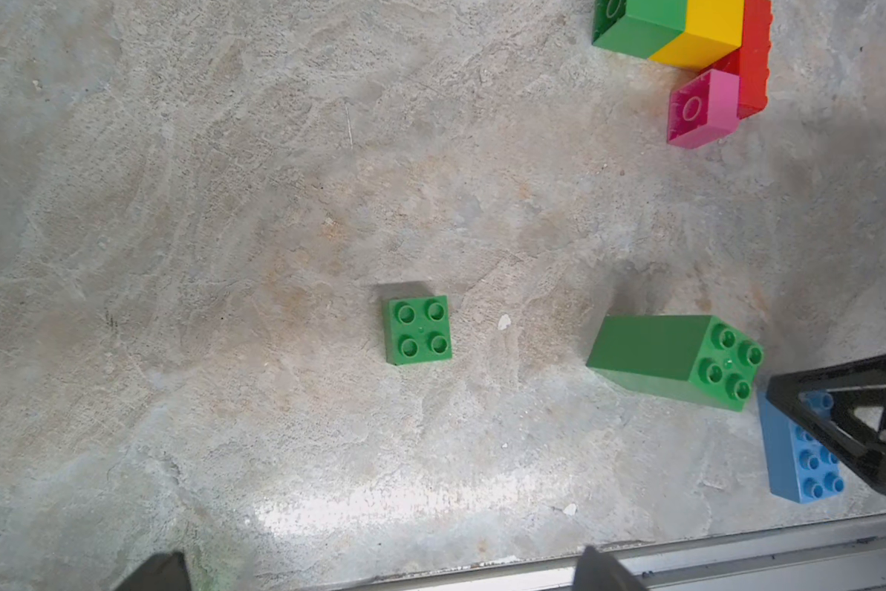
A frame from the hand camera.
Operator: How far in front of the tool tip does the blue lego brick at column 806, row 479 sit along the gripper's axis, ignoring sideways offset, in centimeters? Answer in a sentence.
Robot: In the pointing direction, the distance still to close between the jaws and the blue lego brick at column 806, row 479 is 15.3 centimeters.
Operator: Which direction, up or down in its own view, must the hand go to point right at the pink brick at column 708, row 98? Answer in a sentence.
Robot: The gripper, to aim squarely at the pink brick at column 708, row 98, must move in the image up.
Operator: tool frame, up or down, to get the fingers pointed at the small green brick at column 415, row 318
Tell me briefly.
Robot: It's down in the gripper's frame.
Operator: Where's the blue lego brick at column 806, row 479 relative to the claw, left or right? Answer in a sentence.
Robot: The blue lego brick at column 806, row 479 lies to the gripper's right.
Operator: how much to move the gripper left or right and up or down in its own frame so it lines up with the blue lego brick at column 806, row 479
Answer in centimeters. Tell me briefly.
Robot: Move 25.3 centimeters to the right and 13.8 centimeters down.
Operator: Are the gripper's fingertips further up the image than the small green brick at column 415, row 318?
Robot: No.
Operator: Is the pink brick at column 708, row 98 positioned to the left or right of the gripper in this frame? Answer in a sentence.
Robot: To center on the pink brick at column 708, row 98, the arm must translate right.
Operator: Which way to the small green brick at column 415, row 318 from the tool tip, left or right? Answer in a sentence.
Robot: To center on the small green brick at column 415, row 318, the arm must translate right.
